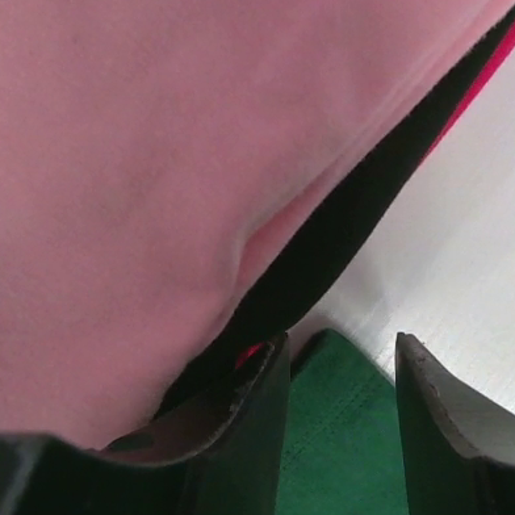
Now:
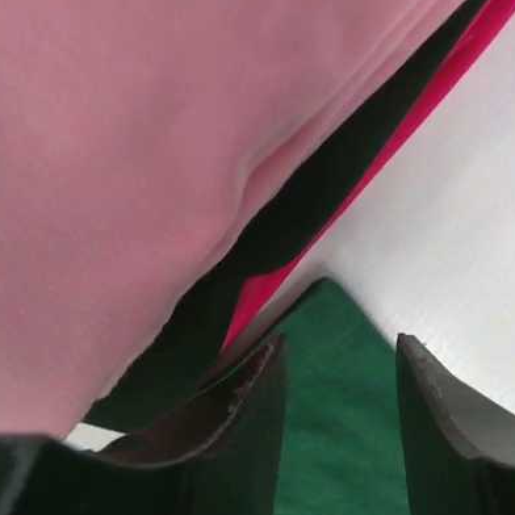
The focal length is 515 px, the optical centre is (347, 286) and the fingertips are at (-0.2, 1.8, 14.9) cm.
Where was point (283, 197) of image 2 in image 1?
[283, 258]
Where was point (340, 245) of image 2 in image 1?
[343, 294]
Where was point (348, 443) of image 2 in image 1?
[359, 502]
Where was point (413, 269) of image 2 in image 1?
[423, 313]
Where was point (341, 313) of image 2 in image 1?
[349, 366]
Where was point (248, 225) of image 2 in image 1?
[246, 295]
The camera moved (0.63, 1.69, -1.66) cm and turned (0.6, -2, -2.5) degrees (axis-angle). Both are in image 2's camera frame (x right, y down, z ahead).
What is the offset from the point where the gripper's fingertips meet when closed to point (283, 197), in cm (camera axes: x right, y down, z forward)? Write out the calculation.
Same point in image 1: (283, 258)
Lens distortion: small
With the camera's turn undone = (283, 258) rotated by (-0.6, 2, 2.5) degrees = (302, 261)
Shift in y = 261 - 197 = 64 px
Pixels from centre = 261 - 286 = -25 px
Depth = (focal length * move down - pixels from centre * move ahead) / shift = (515 * 1.69 - (-25) * (-1.66)) / 64 = (870.35 - 41.5) / 64 = 828.85 / 64 = 13.0 cm
Right of the camera = (x - centre x) * depth / focal length = (283 - 347) * 13.0 / 515 = -1.6 cm
Down from the camera = (y - centre y) * depth / focal length = (197 - 286) * 13.0 / 515 = -2.2 cm
From the fingertips = (right, down, depth) - fingertips = (-1.6, -2.2, 13.0) - (-0.2, 1.8, 14.9) = (-1.4, -4.0, -1.9) cm
Between the fingers? no
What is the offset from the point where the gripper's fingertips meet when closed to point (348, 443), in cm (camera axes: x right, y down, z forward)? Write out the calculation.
Same point in image 1: (359, 502)
Lens distortion: small
With the camera's turn undone = (359, 502) rotated by (-0.6, 2, 2.5) degrees = (367, 509)
Shift in y = 509 - 443 = 66 px
Pixels from centre = 509 - 286 = 223 px
Depth = (focal length * move down - pixels from centre * move ahead) / shift = (515 * 1.69 - 223 * (-1.66)) / 66 = (870.35 - (-370.18)) / 66 = 1240.53 / 66 = 18.8 cm
Right of the camera = (x - centre x) * depth / focal length = (348 - 347) * 18.8 / 515 = 0.0 cm
Down from the camera = (y - centre y) * depth / focal length = (443 - 286) * 18.8 / 515 = 5.7 cm
From the fingertips = (right, down, depth) - fingertips = (0.0, 5.7, 18.8) - (-0.2, 1.8, 14.9) = (0.2, 3.9, 3.9) cm
Between the fingers? no
